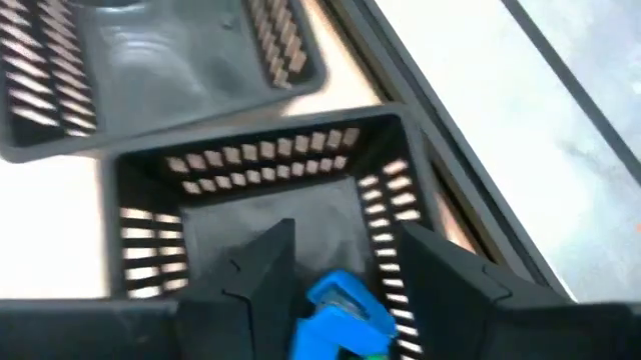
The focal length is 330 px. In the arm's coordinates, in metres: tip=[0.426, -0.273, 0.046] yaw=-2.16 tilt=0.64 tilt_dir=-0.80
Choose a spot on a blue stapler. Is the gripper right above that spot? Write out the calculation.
Blue stapler: pixel (341, 306)
Where the gripper would land: (323, 245)
Offset right in the image ~ 0.003 m
Offset up in the image ~ -0.026 m
Image right, in the arm's axes = (cos(yaw), sin(yaw)) = (cos(-2.16), sin(-2.16)) = (-0.556, -0.831)
Image up, in the arm's axes = (-sin(yaw), cos(yaw)) = (0.831, -0.556)
Move = offset right * image right + offset up * image up = 0.003 * (-0.556, -0.831) + (-0.026) * (0.831, -0.556) = (-0.023, 0.012) m
Goal = tip + move = (0.426, -0.273) + (-0.023, 0.012) = (0.403, -0.261) m
Length of the move = sqrt((-0.023)**2 + 0.012**2) = 0.026 m
Lined up (within 0.02 m)? 0.026 >= 0.02, so no
